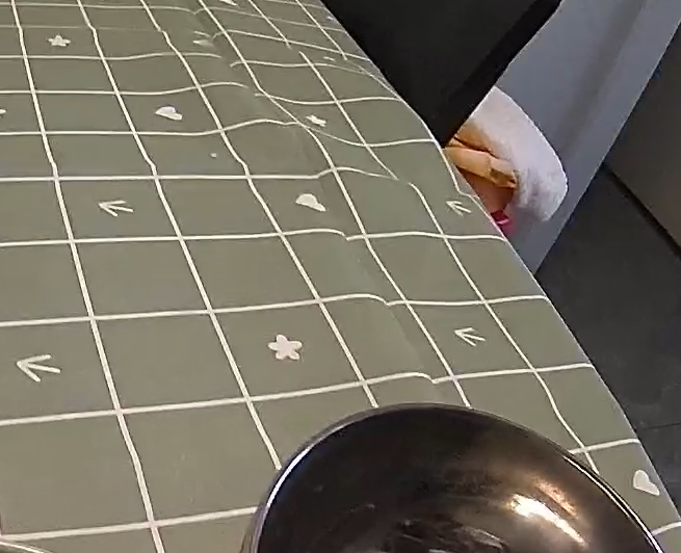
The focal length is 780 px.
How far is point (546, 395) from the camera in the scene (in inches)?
13.92

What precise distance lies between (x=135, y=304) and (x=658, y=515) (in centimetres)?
24.8

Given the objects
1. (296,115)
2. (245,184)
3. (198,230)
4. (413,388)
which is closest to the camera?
(413,388)

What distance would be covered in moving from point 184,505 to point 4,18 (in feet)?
1.289

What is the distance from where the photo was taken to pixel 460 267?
1.342 ft

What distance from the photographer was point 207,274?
0.334m

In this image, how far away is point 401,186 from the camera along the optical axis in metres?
0.447

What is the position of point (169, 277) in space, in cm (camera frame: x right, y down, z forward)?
(-7.2, -0.1, 32.6)

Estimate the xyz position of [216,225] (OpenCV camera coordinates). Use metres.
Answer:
(-0.058, -0.025, 0.365)

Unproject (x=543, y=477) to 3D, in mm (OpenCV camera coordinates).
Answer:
(60, 56, 215)

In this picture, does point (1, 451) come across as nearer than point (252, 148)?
Yes

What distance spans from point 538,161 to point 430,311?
0.661 m

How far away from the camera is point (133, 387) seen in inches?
10.73

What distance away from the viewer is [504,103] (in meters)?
1.016

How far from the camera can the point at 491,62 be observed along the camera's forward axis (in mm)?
509

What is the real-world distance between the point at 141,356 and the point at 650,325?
1938 mm

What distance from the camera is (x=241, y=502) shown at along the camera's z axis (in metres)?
0.250

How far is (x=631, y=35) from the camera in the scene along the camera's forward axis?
4.261 feet

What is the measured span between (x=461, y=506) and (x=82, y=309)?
0.545 ft

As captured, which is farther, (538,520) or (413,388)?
(413,388)

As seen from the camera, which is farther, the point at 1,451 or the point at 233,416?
the point at 233,416

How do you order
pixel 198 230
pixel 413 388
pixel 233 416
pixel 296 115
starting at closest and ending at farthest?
pixel 233 416, pixel 413 388, pixel 198 230, pixel 296 115

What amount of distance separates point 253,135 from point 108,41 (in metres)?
0.138
